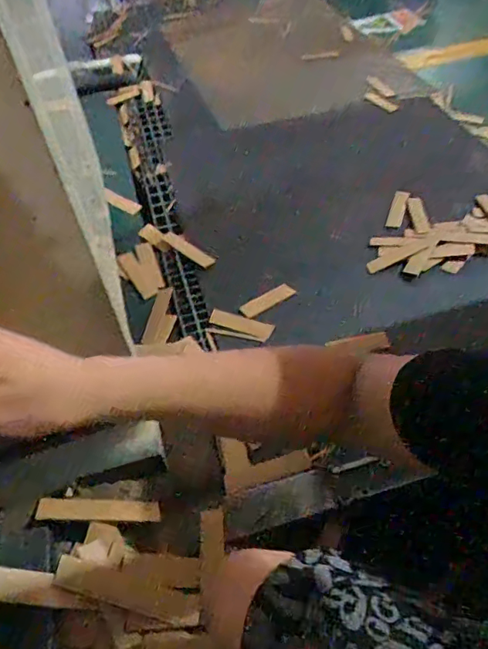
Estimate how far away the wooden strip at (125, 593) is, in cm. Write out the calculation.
Endpoints: (56, 569), (198, 612)
Physical span ~ 22.2 cm
Apparent span = sqrt((198 - 56)**2 + (612 - 569)**2) = 148 px
Focal length ~ 510 px
Depth = focal length * physical span / apparent span = 510 * 22.2 / 148 = 76.5 cm
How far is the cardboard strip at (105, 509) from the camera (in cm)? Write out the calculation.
Endpoints: (36, 509), (160, 512)
Physical span ~ 20.1 cm
Apparent span = sqrt((160 - 36)**2 + (512 - 509)**2) = 124 px
Depth = focal length * physical span / apparent span = 510 * 20.1 / 124 = 82.7 cm
